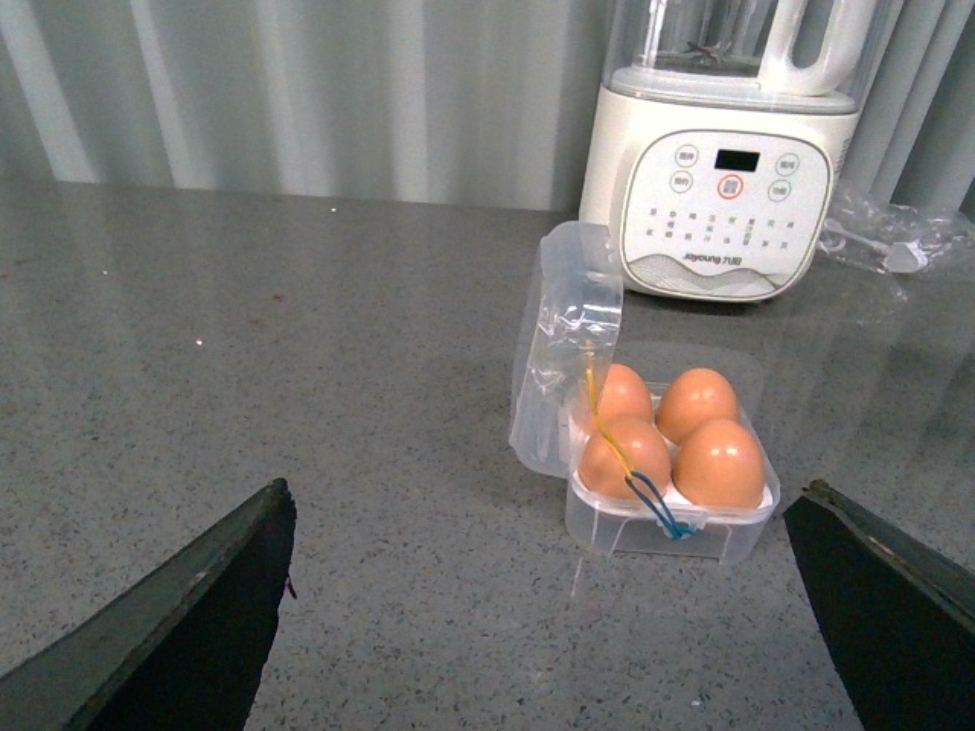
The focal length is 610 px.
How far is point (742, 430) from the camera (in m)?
0.285
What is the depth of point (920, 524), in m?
0.325
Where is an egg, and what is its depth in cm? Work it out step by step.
Location: (719, 462)
Edges: (675, 463), (764, 463)
Span in the image = 764 - 675 = 89 px
Real span ≈ 3.9 cm
Distance = focal length * real span / span in the image = 610 * 3.9 / 89 = 26.7 cm
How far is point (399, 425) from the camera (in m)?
0.375
